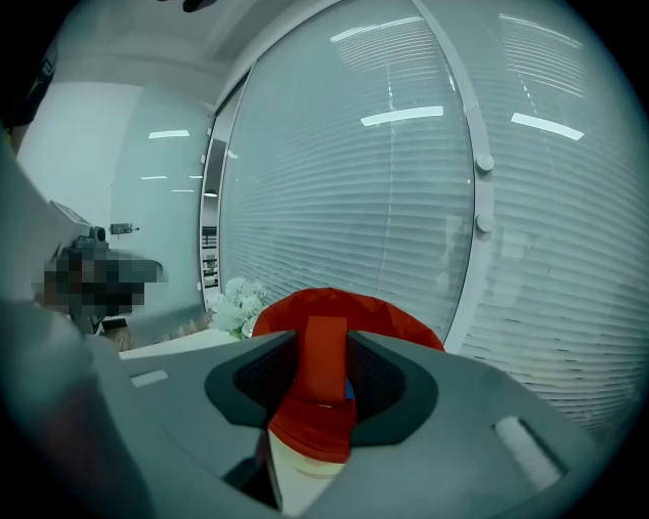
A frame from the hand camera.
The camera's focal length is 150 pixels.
<question>camera to point (353, 284) distance pls
[centimetres]</question>
<answer>33.3 cm</answer>
<question>camera to the red toy block at pixel (326, 368) distance pls
[centimetres]</question>
<answer>9.1 cm</answer>
<question>camera to point (277, 208) distance pls
[centimetres]</question>
<answer>47.0 cm</answer>
